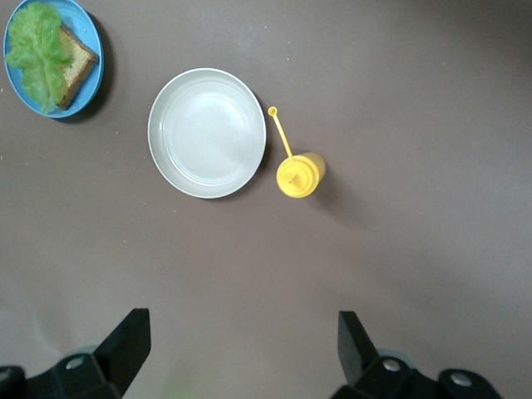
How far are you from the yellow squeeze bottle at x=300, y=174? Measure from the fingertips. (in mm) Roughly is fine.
210 mm.
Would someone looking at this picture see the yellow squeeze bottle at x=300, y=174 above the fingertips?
Yes.
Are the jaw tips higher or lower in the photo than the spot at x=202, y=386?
Higher.
